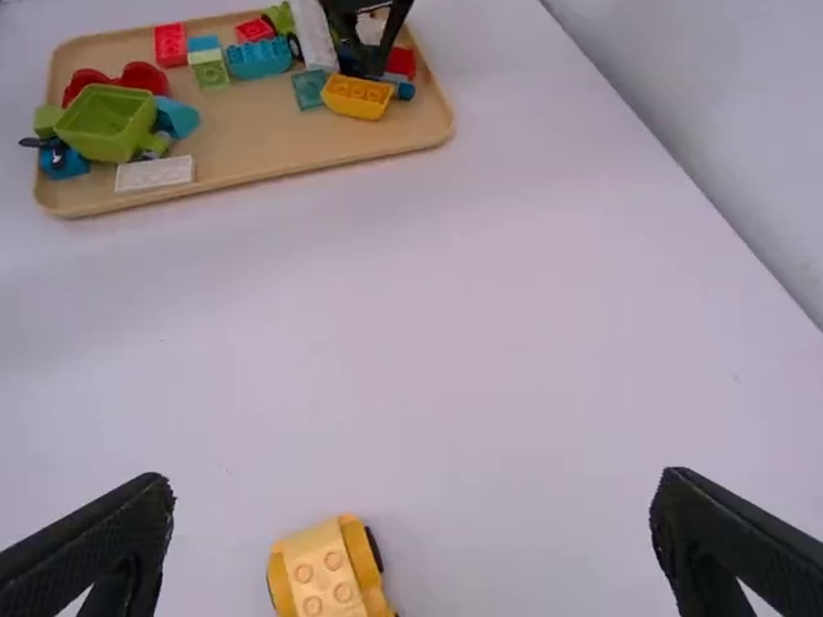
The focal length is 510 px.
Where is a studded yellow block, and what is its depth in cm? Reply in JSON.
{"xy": [352, 97], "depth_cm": 48.4}
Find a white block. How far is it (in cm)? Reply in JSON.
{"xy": [161, 172], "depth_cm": 43.6}
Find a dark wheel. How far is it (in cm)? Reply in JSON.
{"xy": [373, 543], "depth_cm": 29.1}
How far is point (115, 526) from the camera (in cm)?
7.7
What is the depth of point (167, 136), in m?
0.46
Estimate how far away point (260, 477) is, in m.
0.32
